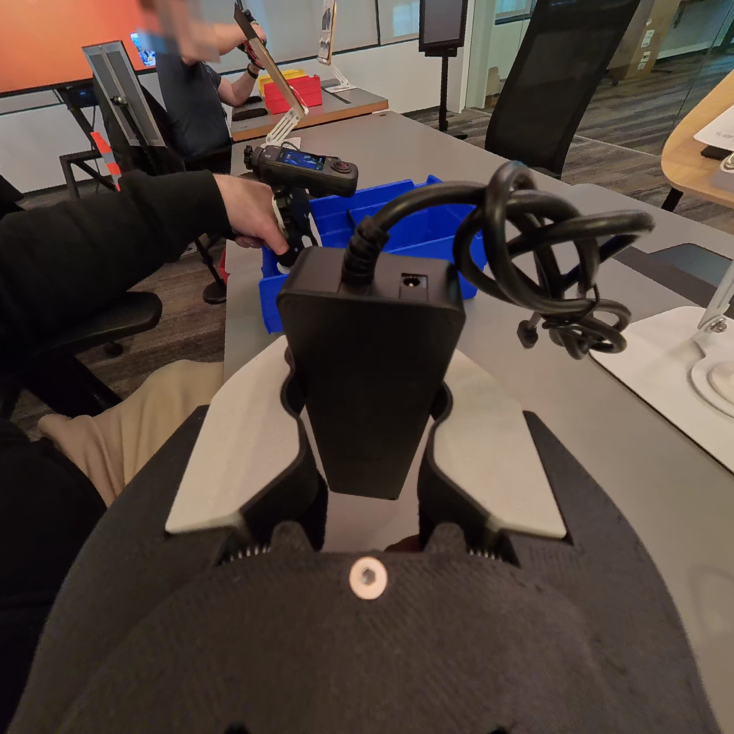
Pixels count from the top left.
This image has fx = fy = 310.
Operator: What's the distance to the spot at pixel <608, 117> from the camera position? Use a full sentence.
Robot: From the lens, the spot at pixel <608, 117> is about 326 cm away.
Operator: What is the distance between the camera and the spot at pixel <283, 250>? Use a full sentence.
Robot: Along the camera's viewing axis, the spot at pixel <283, 250> is 42 cm out.
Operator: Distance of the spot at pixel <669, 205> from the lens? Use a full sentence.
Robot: From the viewpoint of this photo, the spot at pixel <669, 205> is 140 cm away.
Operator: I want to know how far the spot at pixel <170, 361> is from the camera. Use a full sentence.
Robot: The camera is separated from the spot at pixel <170, 361> by 149 cm.
